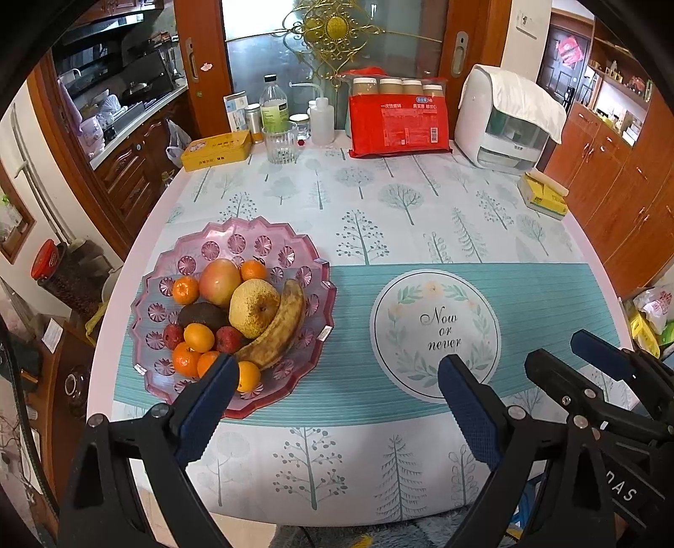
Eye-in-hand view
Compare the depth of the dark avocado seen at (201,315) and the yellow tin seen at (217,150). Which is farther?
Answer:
The yellow tin.
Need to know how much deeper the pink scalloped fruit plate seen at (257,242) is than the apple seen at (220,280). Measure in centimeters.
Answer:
6.1 cm.
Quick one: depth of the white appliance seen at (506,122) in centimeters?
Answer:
47.5 cm.
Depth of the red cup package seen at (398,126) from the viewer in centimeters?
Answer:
53.7 cm.
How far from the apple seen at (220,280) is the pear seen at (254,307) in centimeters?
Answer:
6.4 cm.
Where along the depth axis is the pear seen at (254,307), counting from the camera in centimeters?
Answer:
28.0 cm.
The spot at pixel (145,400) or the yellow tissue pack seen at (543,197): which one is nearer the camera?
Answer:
The spot at pixel (145,400).
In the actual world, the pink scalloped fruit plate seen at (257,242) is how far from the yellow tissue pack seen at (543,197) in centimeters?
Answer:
66.3 cm.
